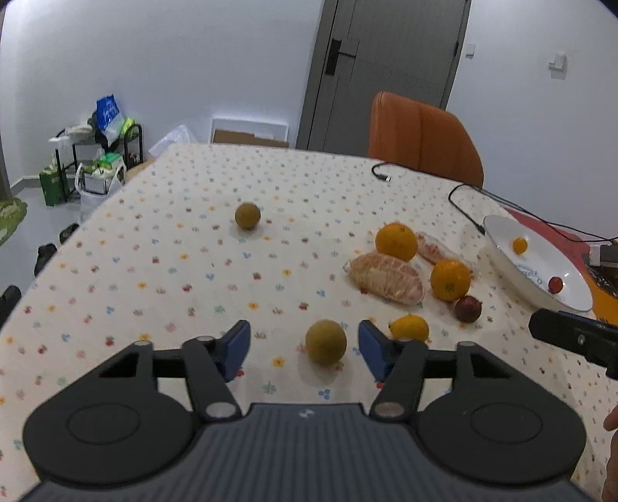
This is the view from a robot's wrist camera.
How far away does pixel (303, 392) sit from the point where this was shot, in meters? 0.156 m
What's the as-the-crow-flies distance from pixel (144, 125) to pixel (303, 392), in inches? 73.4 in
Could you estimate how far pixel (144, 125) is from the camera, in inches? 56.8 in
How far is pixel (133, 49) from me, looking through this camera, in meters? 1.138 m
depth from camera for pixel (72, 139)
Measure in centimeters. 122.0 cm
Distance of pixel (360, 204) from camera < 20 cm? nope
